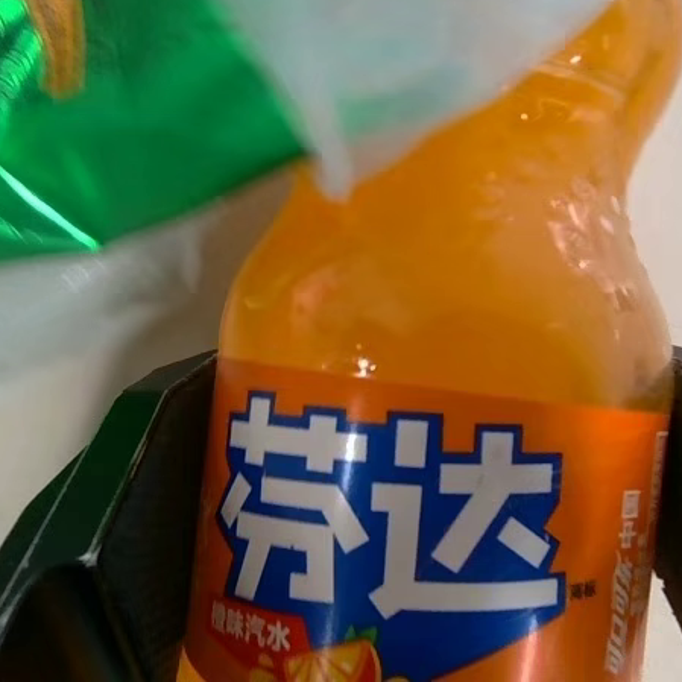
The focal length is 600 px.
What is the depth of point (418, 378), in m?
0.065
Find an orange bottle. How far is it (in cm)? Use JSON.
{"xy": [439, 415], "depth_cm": 6.4}
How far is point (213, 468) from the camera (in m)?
0.070
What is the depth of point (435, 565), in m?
0.063
